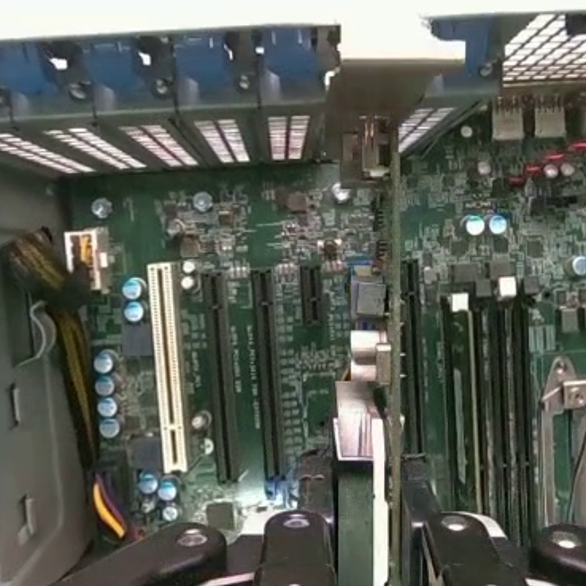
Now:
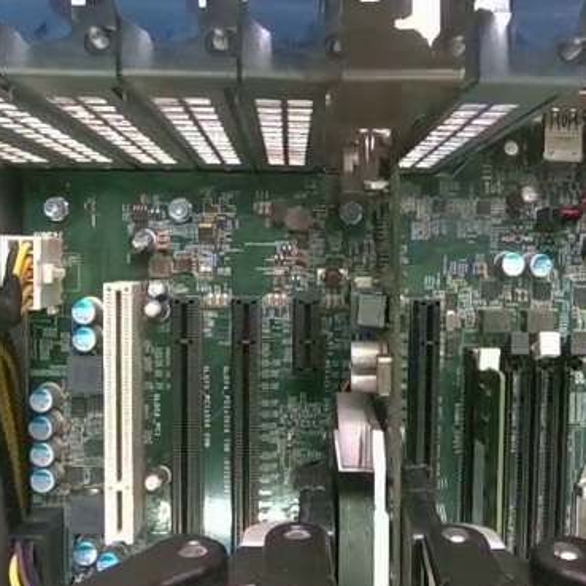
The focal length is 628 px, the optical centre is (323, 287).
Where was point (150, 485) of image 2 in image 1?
[196, 425]
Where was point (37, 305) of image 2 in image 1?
[98, 286]
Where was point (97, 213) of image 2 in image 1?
[135, 209]
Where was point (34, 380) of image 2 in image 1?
[94, 349]
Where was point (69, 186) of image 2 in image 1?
[110, 189]
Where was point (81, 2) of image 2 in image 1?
[148, 63]
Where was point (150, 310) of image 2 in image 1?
[185, 284]
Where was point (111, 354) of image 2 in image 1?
[158, 322]
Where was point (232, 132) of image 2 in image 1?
[248, 139]
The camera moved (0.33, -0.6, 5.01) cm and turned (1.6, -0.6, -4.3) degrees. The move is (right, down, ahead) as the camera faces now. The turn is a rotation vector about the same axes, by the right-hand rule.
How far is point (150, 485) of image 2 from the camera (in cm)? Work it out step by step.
Same point in image 1: (196, 425)
Lens distortion: small
Without the rotation = (196, 425) rotated by (-1.6, 0.6, 4.3) degrees = (191, 433)
Disparity in y = 433 - 485 = -52 px
Pixels from centre = 433 - 287 = 146 px
Depth = (focal length * move down - pixels from centre * move ahead) / disparity = (628 * (-0.6) - 146 * 5.01) / (-52) = (-376.8 - 731.46) / (-52) = -1108.26 / (-52) = 21.3 cm
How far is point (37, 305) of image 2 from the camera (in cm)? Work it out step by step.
Same point in image 1: (98, 286)
Lens distortion: small
Without the rotation = (98, 286) rotated by (-1.6, 0.6, 4.3) degrees = (105, 287)
Disparity in x = 105 - 37 = 68 px
Pixels from centre = 105 - 323 = -218 px
Depth = (focal length * move right - pixels from centre * move ahead) / disparity = (628 * 0.33 - (-218) * 5.01) / 68 = (207.24 - (-1092.18)) / 68 = 1299.42 / 68 = 19.1 cm
